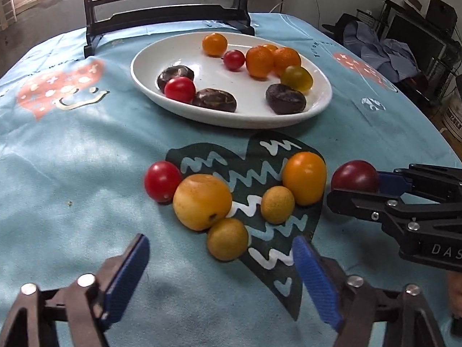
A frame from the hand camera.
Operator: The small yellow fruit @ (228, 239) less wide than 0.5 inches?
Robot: No
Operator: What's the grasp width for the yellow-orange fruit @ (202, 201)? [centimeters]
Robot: 3.9 centimeters
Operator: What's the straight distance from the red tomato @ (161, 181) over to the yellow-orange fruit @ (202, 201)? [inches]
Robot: 1.4 inches
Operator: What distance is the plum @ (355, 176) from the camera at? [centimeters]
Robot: 13.3 centimeters
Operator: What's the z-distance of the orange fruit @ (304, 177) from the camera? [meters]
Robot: 0.156 meters
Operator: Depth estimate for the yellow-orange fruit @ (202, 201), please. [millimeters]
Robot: 137 millimeters
